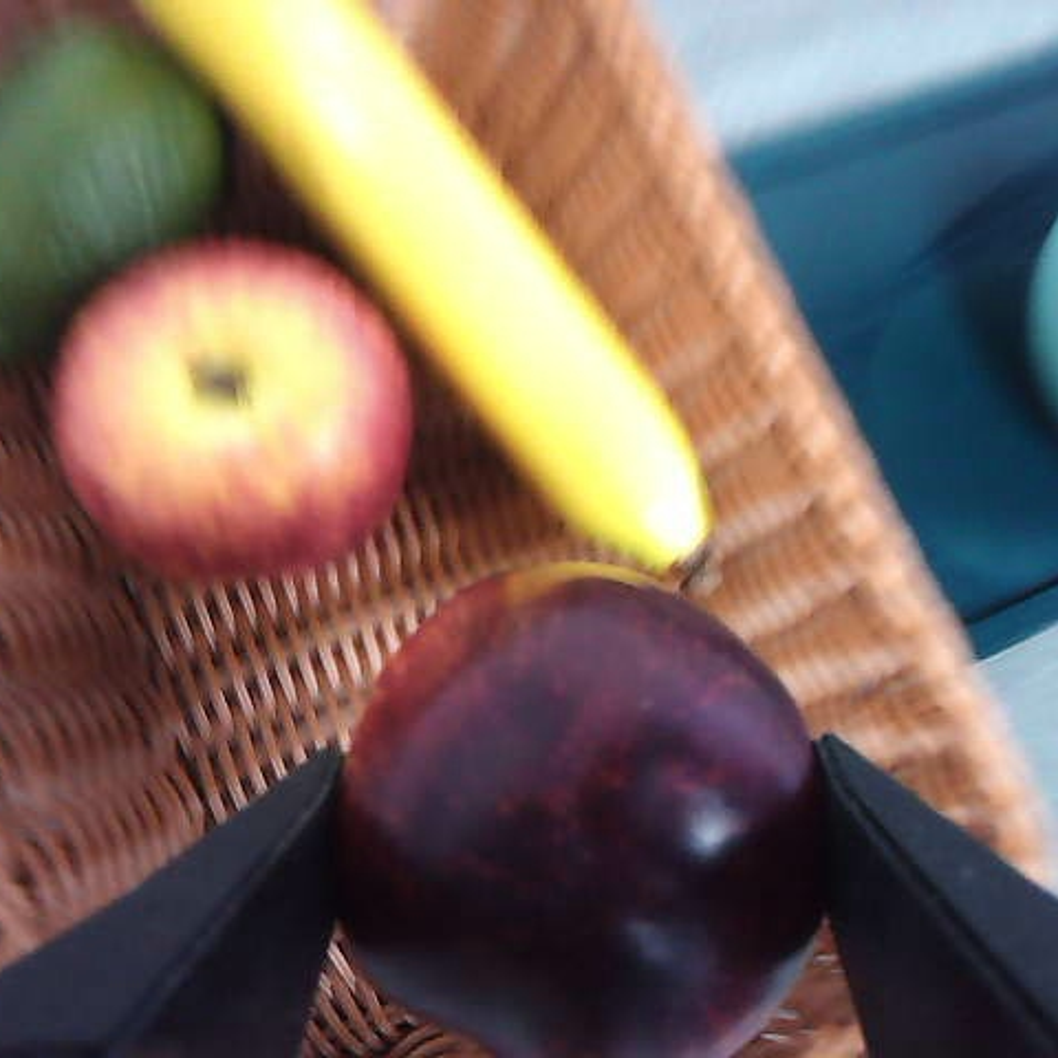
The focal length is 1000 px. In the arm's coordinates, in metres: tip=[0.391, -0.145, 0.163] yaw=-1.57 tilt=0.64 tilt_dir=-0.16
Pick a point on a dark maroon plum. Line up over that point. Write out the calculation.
Dark maroon plum: pixel (578, 814)
Spot straight below the gripper: (591, 770)
Offset right in the image ≈ -0.005 m
Offset up in the image ≈ -0.005 m
Image right, in the arm's axes = (cos(yaw), sin(yaw)) = (cos(-1.57), sin(-1.57)) = (0.001, -1.000)
Image up, in the arm's axes = (-sin(yaw), cos(yaw)) = (1.000, 0.001)
Move = offset right * image right + offset up * image up = -0.005 * (0.001, -1.000) + (-0.005) * (1.000, 0.001) = (-0.005, 0.005) m
Target = tip + move = (0.391, -0.145) + (-0.005, 0.005) = (0.386, -0.140) m
Length of the move = sqrt((-0.005)^2 + 0.005^2) = 0.007 m
Lined up to begin with (within 0.02 m)? 0.007 < 0.02, so yes
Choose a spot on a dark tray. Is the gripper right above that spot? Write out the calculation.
Dark tray: pixel (907, 214)
Spot straight below the gripper: (591, 770)
Offset right in the image ≈ 0.112 m
Offset up in the image ≈ 0.168 m
Image right, in the arm's axes = (cos(yaw), sin(yaw)) = (cos(-1.57), sin(-1.57)) = (0.001, -1.000)
Image up, in the arm's axes = (-sin(yaw), cos(yaw)) = (1.000, 0.001)
Move = offset right * image right + offset up * image up = 0.112 * (0.001, -1.000) + 0.168 * (1.000, 0.001) = (0.168, -0.112) m
Target = tip + move = (0.391, -0.145) + (0.168, -0.112) = (0.559, -0.257) m
Length of the move = sqrt(0.168^2 + (-0.112)^2) = 0.202 m
Lined up (within 0.02 m)? 0.202 >= 0.02, so no
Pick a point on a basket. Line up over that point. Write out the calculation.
Basket: pixel (89, 710)
Spot straight below the gripper: (591, 770)
Offset right in the image ≈ -0.095 m
Offset up in the image ≈ 0.016 m
Image right, in the arm's axes = (cos(yaw), sin(yaw)) = (cos(-1.57), sin(-1.57)) = (0.001, -1.000)
Image up, in the arm's axes = (-sin(yaw), cos(yaw)) = (1.000, 0.001)
Move = offset right * image right + offset up * image up = -0.095 * (0.001, -1.000) + 0.016 * (1.000, 0.001) = (0.016, 0.095) m
Target = tip + move = (0.391, -0.145) + (0.016, 0.095) = (0.407, -0.050) m
Length of the move = sqrt(0.016^2 + 0.095^2) = 0.096 m
Lined up to begin with (within 0.02 m)? 0.096 >= 0.02, so no
